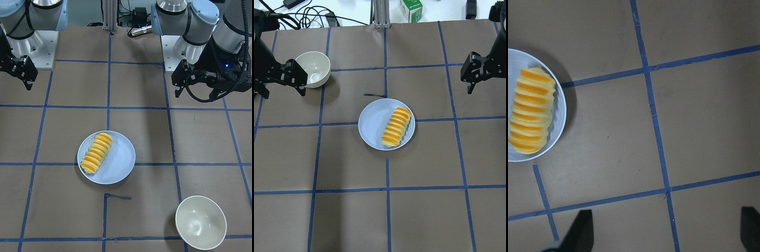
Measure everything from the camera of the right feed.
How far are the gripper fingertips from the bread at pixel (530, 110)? 337 millimeters
